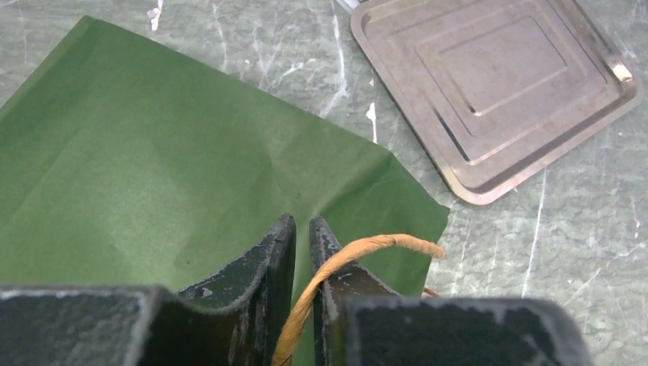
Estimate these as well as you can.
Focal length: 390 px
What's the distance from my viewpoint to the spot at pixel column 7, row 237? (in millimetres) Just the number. 281
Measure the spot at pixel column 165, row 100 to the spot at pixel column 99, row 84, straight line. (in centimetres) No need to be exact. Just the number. 6
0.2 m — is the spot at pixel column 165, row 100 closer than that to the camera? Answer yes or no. No
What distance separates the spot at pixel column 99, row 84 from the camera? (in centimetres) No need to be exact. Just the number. 33
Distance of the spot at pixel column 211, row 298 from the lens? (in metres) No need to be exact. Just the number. 0.07
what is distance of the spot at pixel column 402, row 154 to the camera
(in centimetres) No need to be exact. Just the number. 40
